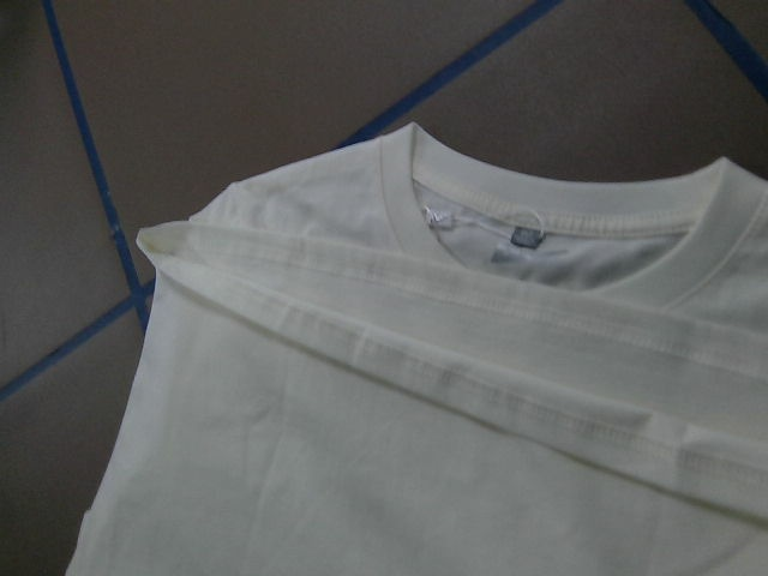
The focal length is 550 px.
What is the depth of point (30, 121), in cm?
49.3
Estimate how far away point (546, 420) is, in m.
0.280
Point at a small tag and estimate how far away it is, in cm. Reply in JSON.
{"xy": [523, 237], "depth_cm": 29.9}
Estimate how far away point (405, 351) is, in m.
0.315
